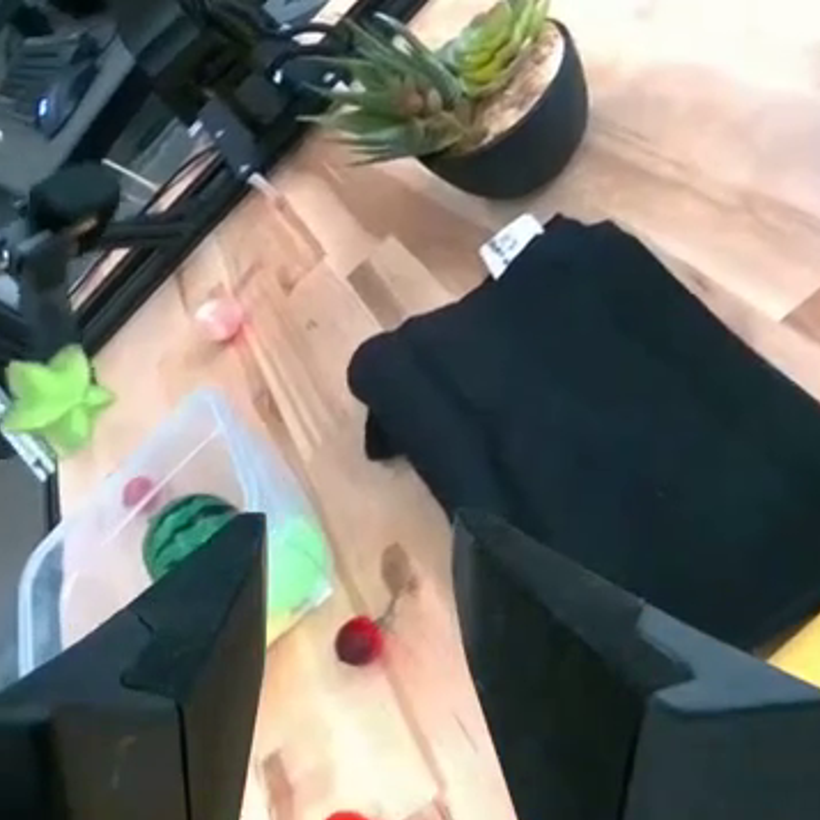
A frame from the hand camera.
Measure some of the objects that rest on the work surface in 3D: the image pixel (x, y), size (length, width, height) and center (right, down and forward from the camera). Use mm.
- red cherry: [359, 641], [22, 13, 17], [-21, 109, 350] mm

